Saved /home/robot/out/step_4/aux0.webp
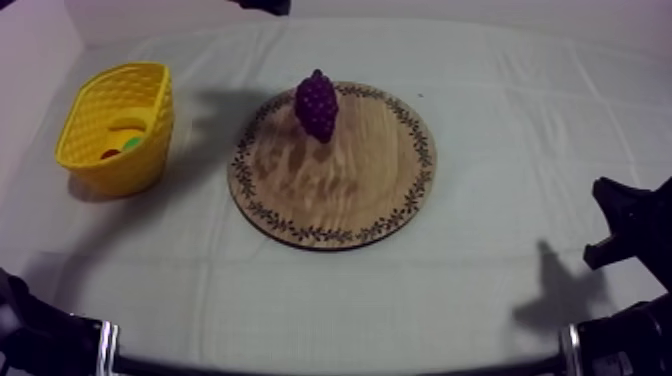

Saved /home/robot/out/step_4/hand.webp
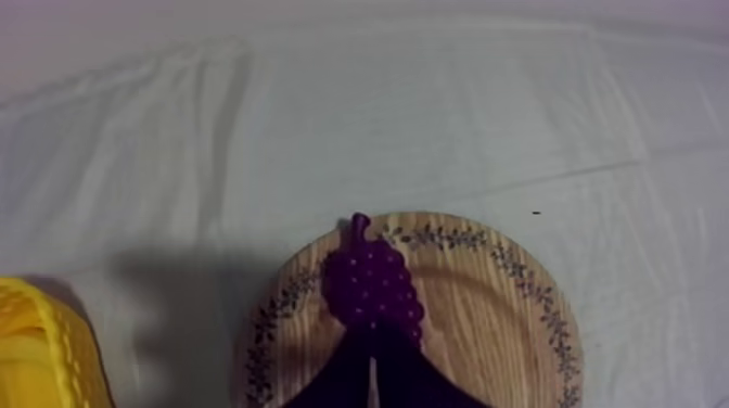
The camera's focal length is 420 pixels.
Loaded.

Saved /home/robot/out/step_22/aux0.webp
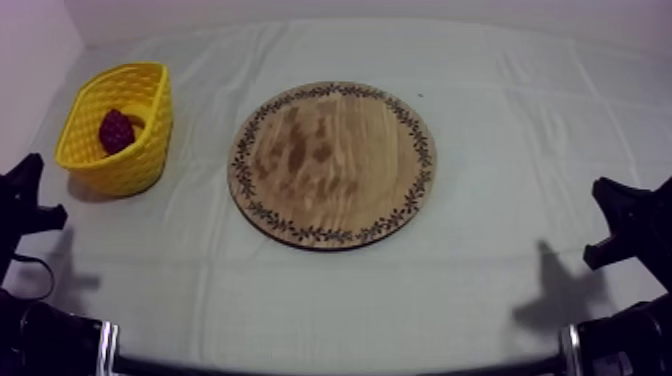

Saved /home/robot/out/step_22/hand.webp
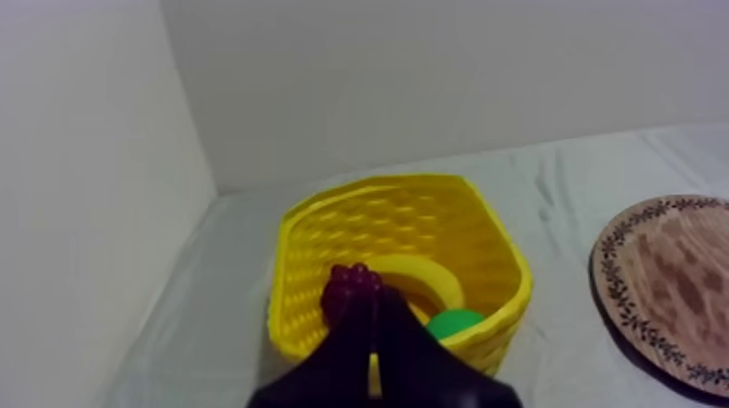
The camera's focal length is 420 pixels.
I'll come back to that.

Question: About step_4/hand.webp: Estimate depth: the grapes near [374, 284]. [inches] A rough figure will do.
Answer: 15

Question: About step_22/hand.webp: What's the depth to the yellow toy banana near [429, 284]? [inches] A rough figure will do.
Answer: 16

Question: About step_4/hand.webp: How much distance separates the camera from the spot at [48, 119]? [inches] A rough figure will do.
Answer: 16

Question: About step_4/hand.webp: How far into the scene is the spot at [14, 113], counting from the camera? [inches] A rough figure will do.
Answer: 16

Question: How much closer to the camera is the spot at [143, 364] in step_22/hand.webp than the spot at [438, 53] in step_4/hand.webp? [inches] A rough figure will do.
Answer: 4

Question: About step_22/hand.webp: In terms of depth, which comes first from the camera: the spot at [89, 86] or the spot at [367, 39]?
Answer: spot at [89, 86]

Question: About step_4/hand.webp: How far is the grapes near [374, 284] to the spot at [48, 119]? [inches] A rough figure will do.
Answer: 18

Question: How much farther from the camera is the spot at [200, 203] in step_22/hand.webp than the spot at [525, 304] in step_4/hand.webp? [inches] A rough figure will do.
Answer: 11

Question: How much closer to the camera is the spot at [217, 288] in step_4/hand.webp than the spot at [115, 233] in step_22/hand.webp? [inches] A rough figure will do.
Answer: 3

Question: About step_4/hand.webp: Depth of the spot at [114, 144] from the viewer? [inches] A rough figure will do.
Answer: 16

